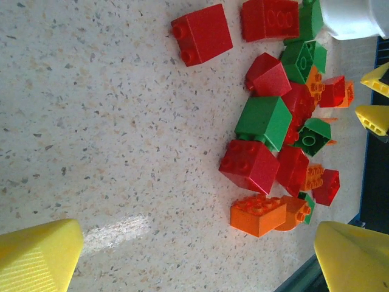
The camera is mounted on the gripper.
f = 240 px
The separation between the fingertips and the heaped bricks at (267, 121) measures 5.1 inches.
